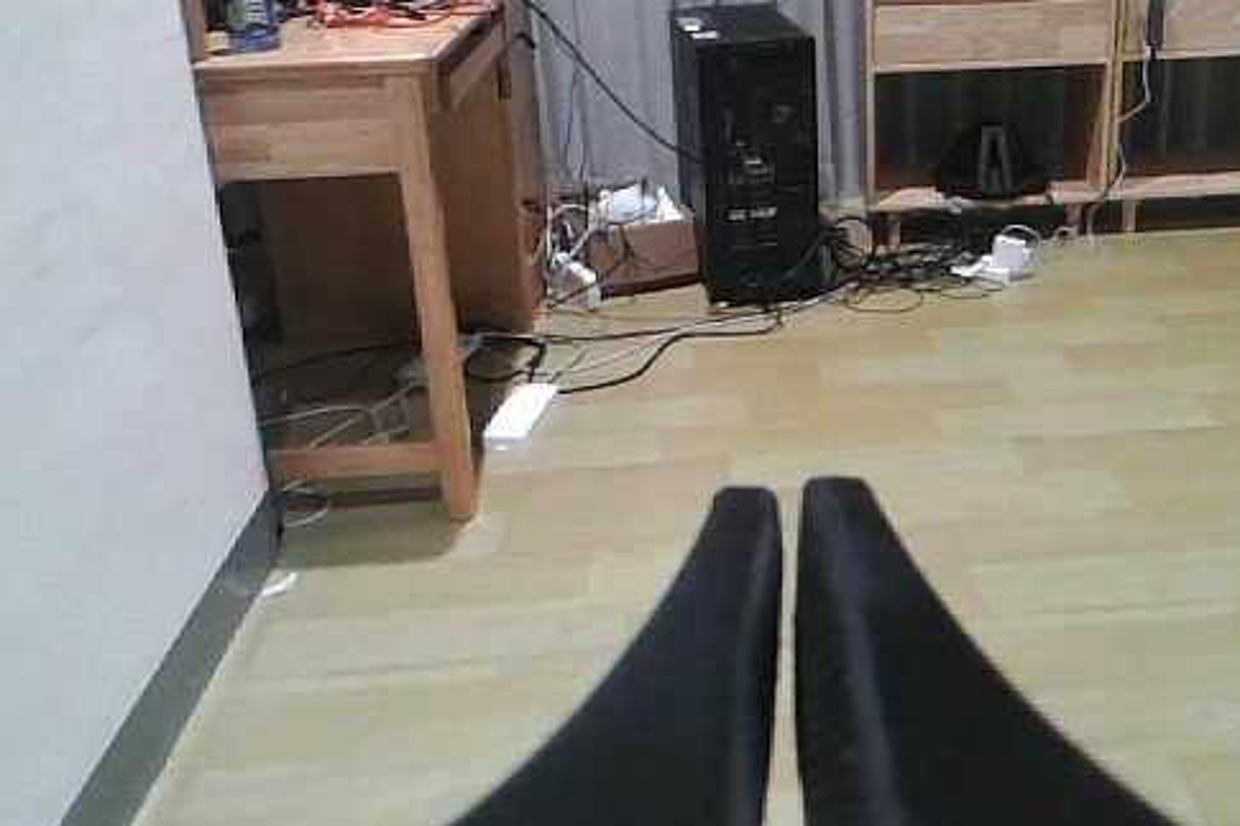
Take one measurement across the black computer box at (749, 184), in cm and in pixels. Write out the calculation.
Real span ≈ 67.4 cm
Edge pixels: (741, 7), (756, 303)
Apparent span = √((756 - 741)² + (303 - 7)²) = 296 px
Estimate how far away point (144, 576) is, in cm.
145.1
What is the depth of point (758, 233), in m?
2.748
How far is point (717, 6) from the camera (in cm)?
307.2
